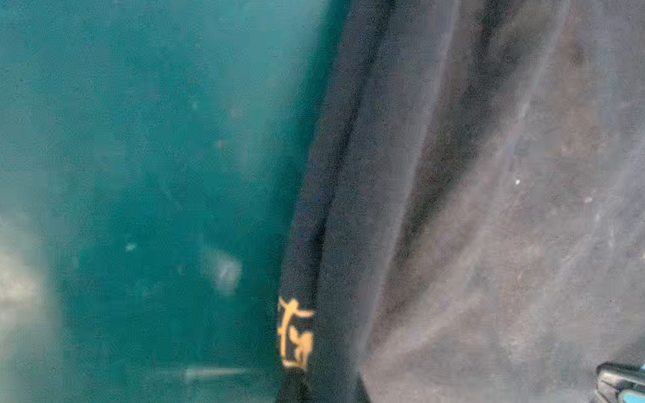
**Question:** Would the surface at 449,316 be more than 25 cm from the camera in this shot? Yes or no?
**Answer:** No.

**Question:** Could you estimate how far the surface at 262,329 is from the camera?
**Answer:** 9.3 cm.

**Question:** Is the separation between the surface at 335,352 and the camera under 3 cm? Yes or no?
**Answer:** No.

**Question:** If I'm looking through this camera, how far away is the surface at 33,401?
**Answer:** 7.3 cm.

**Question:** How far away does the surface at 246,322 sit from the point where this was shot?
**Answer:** 9.0 cm.

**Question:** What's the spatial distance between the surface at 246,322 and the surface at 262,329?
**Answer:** 0.6 cm.

